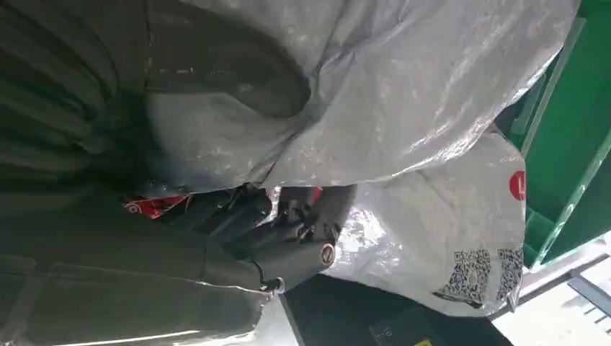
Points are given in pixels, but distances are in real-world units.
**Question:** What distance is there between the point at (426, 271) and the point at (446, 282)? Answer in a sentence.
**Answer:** The 3D distance between the point at (426, 271) and the point at (446, 282) comes to 0.7 inches.

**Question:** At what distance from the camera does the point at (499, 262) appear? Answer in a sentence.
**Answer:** From where the picture was taken, the point at (499, 262) is about 7.6 inches away.

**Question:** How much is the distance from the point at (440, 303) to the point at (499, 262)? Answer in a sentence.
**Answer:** The estimated distance from the point at (499, 262) to the point at (440, 303) is 1.8 inches.

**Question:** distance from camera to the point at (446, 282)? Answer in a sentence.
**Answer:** The distance between the lens and the point at (446, 282) is 7.2 inches.

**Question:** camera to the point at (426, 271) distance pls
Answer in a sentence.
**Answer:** The point at (426, 271) appears at a camera distance of 7.0 inches.

